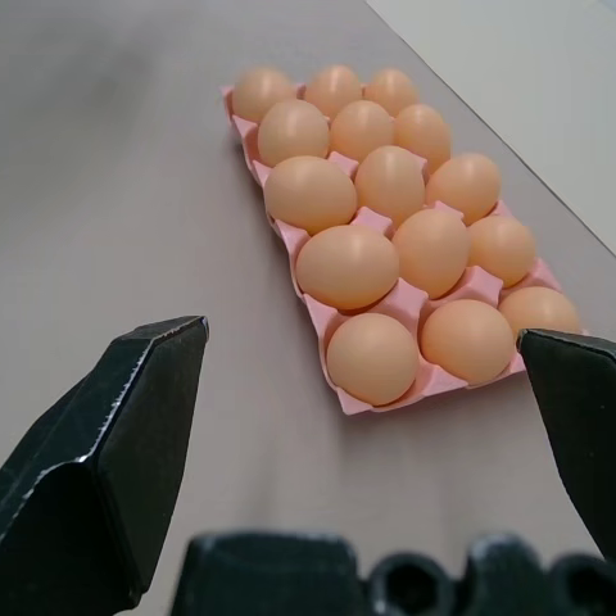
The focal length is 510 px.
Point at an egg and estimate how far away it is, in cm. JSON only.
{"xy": [372, 353], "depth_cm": 20.3}
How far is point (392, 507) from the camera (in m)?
0.20
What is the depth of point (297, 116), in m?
0.28
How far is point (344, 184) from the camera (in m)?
0.26
